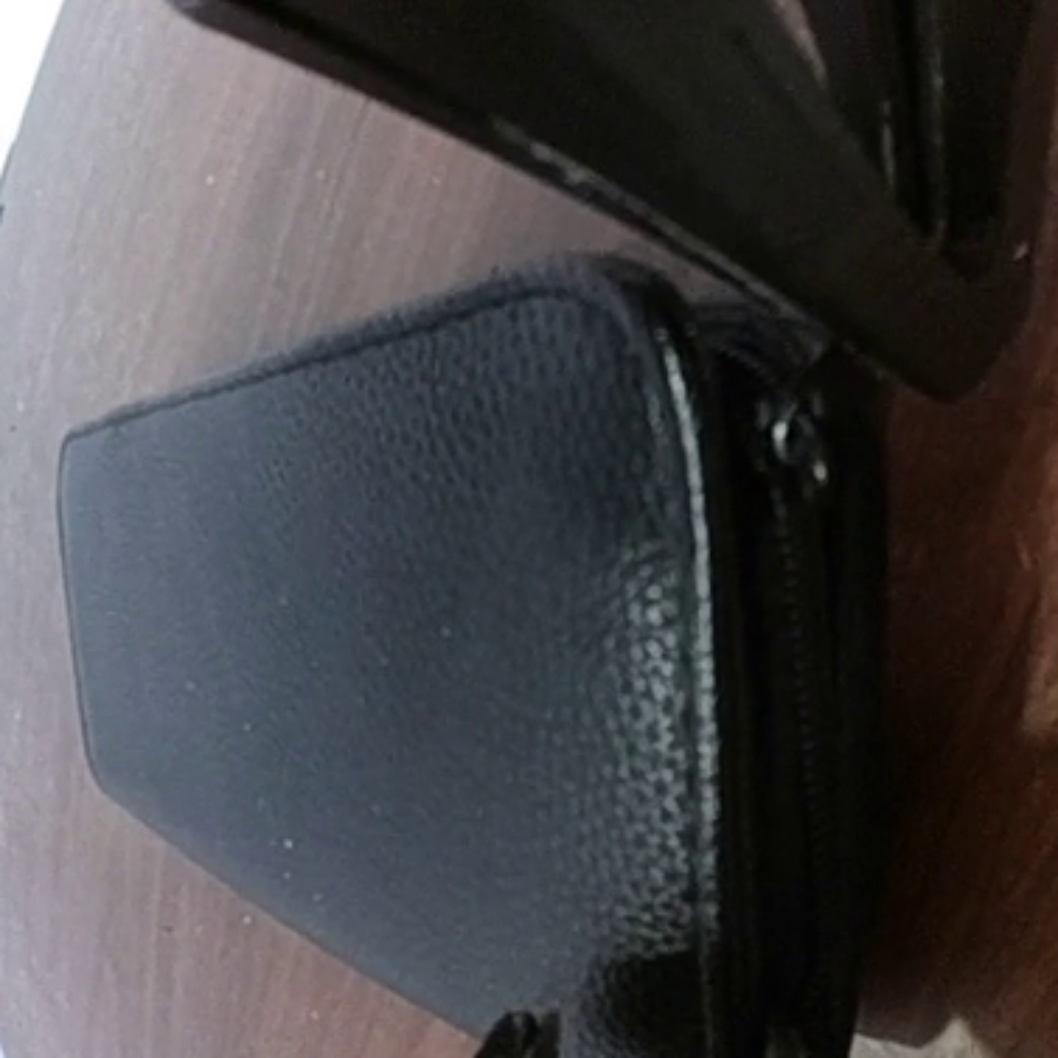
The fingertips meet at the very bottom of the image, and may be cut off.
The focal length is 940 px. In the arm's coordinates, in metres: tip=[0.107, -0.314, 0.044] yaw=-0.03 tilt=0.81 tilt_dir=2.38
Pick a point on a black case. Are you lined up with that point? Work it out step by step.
Black case: at (475, 607)
Where the gripper would land if lowered straight down: (657, 1055)
Gap right in the image ≈ -0.020 m
Gap up in the image ≈ 0.049 m
Image right, in the arm's axes = (cos(yaw), sin(yaw)) = (cos(-0.03), sin(-0.03)) = (1.000, -0.030)
Image up, in the arm's axes = (-sin(yaw), cos(yaw)) = (0.030, 1.000)
Move = gap right × image right + gap up × image up = -0.020 × (1.000, -0.030) + 0.049 × (0.030, 1.000) = (-0.019, 0.050) m
New position = tip + move = (0.107, -0.314) + (-0.019, 0.050) = (0.088, -0.264) m
Length of the move = √((-0.019)² + 0.050²) = 0.053 m
Lined up (within 0.02 m)? 0.053 ≥ 0.02, so no
